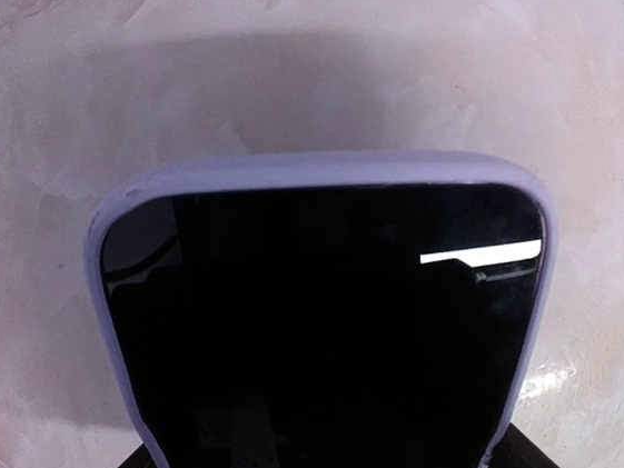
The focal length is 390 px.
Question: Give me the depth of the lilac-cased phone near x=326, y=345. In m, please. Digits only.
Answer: 0.059

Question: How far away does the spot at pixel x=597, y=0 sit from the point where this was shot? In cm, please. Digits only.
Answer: 8.5

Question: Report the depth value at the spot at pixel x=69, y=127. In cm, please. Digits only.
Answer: 8.9

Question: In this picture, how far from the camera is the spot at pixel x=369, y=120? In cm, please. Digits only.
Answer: 9.1

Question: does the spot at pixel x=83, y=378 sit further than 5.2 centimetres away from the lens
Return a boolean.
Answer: true

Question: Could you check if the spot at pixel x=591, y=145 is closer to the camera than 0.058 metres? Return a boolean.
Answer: false

